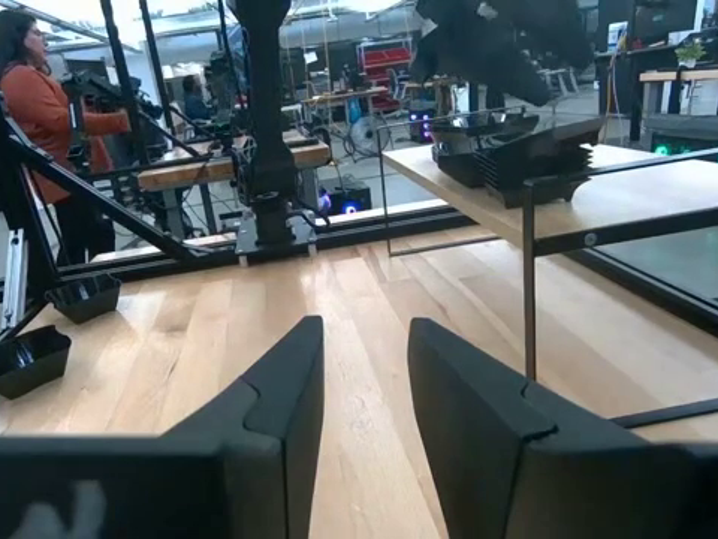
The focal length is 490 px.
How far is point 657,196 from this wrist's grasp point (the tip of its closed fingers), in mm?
309

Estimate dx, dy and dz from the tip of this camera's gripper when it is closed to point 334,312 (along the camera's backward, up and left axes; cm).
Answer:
(-45.8, -3.1, 3.1)

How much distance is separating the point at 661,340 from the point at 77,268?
784mm

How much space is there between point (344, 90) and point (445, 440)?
3495 mm

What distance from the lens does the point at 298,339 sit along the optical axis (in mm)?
92

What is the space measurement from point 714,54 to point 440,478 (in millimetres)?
3343

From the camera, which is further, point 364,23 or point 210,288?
point 364,23

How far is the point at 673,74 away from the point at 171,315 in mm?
3094

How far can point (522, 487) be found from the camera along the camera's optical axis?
0.060 meters

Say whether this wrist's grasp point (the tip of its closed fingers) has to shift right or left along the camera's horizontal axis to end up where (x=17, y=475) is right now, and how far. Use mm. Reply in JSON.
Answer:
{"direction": "left", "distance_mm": 26}

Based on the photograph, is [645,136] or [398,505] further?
[645,136]

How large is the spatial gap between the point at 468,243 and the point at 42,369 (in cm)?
57.3

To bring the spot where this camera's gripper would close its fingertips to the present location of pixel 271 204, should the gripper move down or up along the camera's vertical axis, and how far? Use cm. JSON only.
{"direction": "up", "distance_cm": 12.0}

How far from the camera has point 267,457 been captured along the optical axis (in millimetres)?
52

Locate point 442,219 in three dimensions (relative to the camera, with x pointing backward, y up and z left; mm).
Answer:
(-814, 82, -134)

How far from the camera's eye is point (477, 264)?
66.2 cm

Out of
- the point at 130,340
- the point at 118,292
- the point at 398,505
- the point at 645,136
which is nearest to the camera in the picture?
the point at 398,505

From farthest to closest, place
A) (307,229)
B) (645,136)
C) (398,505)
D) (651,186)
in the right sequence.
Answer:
(645,136)
(307,229)
(651,186)
(398,505)

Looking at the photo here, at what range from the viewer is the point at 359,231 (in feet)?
2.615

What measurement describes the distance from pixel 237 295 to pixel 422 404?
1.887ft

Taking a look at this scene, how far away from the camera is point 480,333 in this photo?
0.495 m

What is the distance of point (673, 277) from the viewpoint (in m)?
0.534

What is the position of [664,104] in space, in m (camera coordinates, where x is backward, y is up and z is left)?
(-2.908, 0.944, -1.739)

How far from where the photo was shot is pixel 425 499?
0.309m

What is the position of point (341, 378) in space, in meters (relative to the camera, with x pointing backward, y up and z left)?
(-0.441, -0.098, 0.016)

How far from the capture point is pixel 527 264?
0.303m

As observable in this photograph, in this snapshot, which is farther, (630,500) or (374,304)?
(374,304)
